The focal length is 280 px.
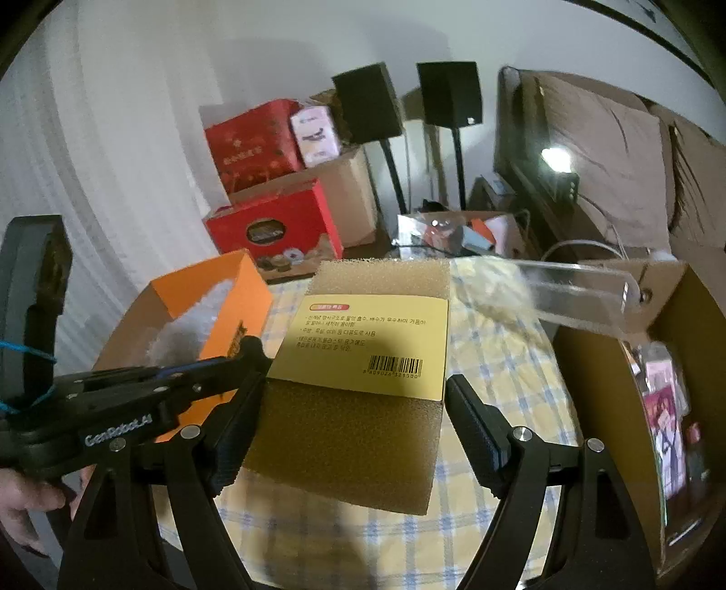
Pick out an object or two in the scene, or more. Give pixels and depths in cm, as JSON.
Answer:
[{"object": "sponge", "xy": [359, 377], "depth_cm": 10.1}]

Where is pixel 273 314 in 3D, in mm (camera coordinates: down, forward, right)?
(20, 395, -119)

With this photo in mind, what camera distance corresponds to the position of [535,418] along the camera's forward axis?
0.652ft

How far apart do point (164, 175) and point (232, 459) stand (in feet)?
2.052

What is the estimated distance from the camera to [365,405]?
0.093 metres

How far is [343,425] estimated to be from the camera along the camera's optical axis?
3.54 inches

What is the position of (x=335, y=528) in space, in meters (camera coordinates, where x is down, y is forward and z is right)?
(0.187, 0.172, -0.017)

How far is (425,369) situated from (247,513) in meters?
0.233

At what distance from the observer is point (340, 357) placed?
110 mm

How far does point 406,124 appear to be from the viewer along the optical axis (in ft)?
2.855

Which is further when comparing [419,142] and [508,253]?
[419,142]

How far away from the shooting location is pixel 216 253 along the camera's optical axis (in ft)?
2.036

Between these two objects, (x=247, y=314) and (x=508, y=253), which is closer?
(x=247, y=314)

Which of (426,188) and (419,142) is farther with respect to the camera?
(426,188)

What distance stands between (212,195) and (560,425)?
2.889 feet

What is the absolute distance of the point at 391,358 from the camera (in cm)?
10.4

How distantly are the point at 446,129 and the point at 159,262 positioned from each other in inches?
38.84

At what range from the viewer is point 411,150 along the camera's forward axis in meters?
0.939
